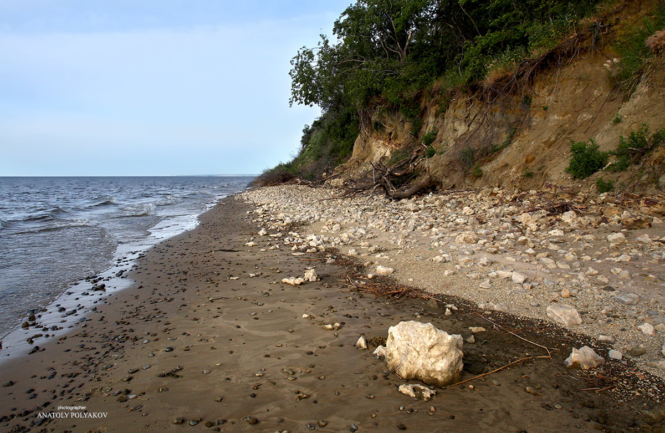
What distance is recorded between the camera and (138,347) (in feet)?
12.3

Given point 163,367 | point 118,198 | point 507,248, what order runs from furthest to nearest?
point 118,198 > point 507,248 > point 163,367

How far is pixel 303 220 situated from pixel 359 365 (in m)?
7.90

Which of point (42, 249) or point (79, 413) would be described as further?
point (42, 249)

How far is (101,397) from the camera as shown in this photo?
294 centimetres

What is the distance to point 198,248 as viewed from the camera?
8.61 m

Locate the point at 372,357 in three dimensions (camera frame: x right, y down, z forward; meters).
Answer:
(0.37, 1.29, 3.25)

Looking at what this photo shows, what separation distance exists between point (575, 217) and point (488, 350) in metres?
4.65

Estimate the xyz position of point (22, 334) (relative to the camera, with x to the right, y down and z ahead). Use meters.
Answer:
(-3.82, 1.45, 4.38)

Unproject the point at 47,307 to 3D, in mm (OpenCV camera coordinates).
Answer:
(-4205, 1351, 5246)

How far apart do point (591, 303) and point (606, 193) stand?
4.62m

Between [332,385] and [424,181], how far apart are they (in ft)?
35.8

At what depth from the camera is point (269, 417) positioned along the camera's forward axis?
2570mm

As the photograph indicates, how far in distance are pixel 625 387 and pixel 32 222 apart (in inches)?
795

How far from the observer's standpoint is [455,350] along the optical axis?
2814 mm

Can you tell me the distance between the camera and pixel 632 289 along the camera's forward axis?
13.1 feet

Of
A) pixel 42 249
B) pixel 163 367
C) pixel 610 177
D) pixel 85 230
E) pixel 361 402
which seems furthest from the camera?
pixel 85 230

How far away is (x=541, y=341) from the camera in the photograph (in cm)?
341

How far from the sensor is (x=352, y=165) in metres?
22.1

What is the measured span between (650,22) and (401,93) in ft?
31.2

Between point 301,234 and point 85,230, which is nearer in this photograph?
point 301,234

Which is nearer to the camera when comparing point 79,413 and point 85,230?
point 79,413

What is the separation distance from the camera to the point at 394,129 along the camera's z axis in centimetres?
1858
